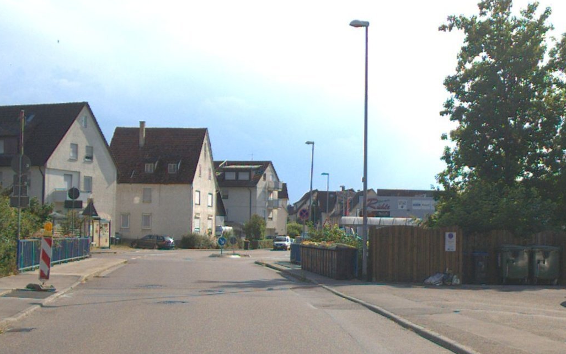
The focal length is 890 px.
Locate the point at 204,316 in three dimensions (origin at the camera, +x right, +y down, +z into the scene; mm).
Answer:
(-1523, 2606, 17527)

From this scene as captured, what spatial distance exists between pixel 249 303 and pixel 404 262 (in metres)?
10.0

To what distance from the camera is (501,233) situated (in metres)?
31.4

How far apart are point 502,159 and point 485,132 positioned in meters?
1.72

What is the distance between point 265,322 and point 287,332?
1640 mm

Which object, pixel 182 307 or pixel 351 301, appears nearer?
pixel 182 307

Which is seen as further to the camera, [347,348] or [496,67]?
[496,67]

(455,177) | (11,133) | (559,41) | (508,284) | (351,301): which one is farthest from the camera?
(11,133)

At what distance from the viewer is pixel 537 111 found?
4358cm

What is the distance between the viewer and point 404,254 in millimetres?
29365

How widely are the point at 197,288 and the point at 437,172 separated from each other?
21.4m

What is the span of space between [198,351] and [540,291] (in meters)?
15.8

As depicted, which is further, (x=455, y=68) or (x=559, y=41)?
(x=455, y=68)

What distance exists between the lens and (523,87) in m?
41.5

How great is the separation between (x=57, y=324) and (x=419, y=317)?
6.66m

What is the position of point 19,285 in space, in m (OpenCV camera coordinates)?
(-7.17, 2.85, 24.87)

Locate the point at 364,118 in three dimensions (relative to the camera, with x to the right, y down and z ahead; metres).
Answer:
(2.68, -1.82, 29.22)

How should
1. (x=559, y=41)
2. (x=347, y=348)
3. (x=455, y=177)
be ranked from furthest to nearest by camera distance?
1. (x=455, y=177)
2. (x=559, y=41)
3. (x=347, y=348)

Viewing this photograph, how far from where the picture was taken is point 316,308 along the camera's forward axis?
1907cm

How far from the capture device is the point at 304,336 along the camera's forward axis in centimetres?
1409

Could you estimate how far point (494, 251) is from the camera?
31234 mm

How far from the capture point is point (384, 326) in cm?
1564

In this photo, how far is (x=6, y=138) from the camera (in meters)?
79.4
